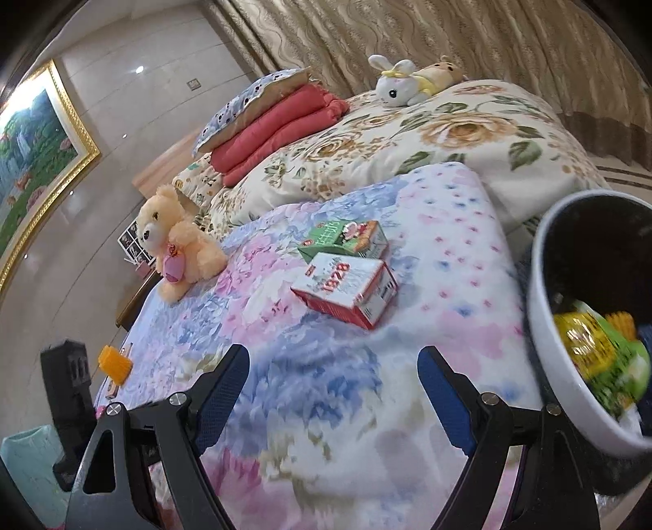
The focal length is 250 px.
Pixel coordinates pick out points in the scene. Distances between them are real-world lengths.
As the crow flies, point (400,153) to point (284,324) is 35.9 centimetres.
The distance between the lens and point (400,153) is 40.2 centimetres.
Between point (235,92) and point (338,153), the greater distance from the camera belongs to point (235,92).
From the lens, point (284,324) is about 24.7 centimetres away.
